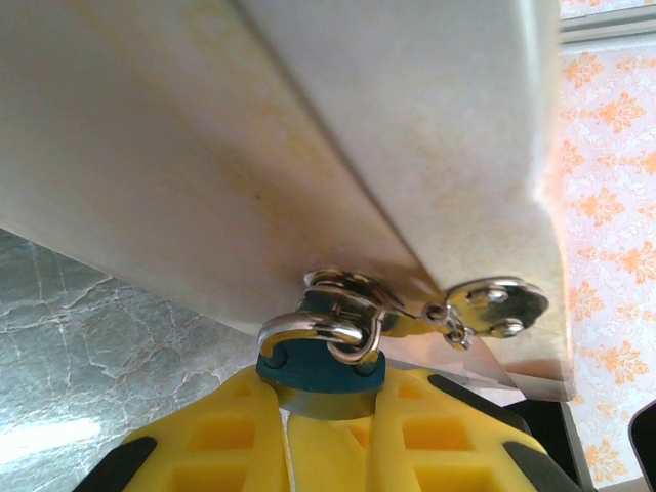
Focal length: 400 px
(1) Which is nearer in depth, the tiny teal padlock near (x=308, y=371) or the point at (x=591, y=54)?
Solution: the tiny teal padlock near (x=308, y=371)
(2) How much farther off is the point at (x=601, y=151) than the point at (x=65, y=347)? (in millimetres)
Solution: 472 millimeters
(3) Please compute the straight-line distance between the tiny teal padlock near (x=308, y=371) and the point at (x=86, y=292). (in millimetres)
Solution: 91 millimeters
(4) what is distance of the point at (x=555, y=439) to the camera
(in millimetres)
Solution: 138 millimeters
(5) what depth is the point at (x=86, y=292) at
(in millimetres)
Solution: 131 millimeters
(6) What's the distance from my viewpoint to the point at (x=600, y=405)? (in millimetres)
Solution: 566 millimeters
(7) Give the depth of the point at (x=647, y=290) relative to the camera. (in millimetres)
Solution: 551 millimeters
